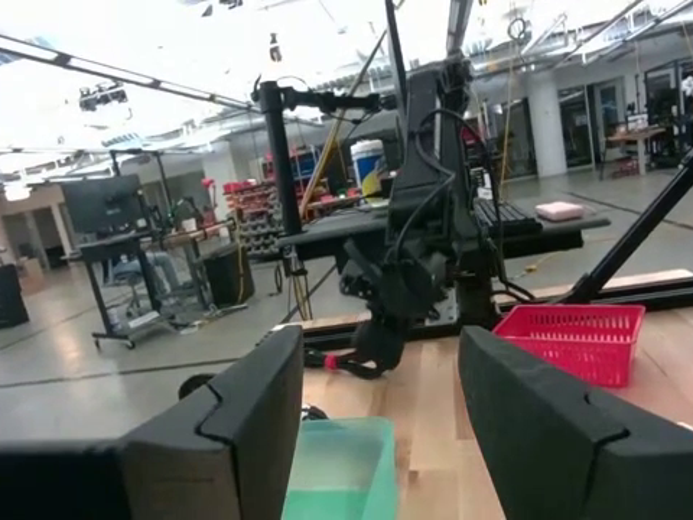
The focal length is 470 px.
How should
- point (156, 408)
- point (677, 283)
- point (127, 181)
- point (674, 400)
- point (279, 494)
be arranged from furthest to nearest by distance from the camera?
1. point (127, 181)
2. point (156, 408)
3. point (677, 283)
4. point (674, 400)
5. point (279, 494)

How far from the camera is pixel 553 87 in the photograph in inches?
197.26

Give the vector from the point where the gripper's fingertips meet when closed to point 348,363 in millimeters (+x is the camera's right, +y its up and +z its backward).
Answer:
(-5, -155, -682)

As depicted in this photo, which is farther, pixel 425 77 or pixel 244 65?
pixel 244 65

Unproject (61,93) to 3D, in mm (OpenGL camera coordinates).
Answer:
(-3185, 1861, -5144)

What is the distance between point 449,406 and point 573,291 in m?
0.376

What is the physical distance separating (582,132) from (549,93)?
56.0 centimetres

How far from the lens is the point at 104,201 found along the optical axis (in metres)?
4.045

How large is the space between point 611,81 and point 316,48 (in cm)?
316.6

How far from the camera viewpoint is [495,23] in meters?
4.874

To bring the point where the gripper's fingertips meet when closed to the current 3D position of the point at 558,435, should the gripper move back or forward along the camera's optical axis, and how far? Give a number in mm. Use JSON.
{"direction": "back", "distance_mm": 43}

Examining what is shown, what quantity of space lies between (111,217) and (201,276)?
3.358 feet

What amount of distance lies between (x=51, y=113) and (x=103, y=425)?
4.056 meters

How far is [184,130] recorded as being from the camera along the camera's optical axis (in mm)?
5330

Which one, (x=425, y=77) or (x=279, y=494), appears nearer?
(x=279, y=494)

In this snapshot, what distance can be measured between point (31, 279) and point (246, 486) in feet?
21.457

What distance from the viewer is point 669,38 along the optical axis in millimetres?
4961

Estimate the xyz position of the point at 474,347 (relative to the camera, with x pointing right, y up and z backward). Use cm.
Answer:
(2.6, -1.8, -9.7)

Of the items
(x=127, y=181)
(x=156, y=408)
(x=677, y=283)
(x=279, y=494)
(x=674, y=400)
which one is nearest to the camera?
(x=279, y=494)

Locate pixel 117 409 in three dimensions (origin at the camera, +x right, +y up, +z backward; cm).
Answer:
(-144.2, -94.2, -289.6)

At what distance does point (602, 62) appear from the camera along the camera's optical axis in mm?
4991

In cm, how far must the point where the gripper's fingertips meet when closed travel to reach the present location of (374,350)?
47.0

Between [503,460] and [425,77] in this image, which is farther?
[425,77]

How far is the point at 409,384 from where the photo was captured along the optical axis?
703mm

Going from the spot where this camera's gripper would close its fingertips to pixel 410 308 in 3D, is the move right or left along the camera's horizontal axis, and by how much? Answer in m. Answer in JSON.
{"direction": "right", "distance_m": 0.066}

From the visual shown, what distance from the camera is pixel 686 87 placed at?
4.986 metres

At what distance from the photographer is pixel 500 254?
745 millimetres
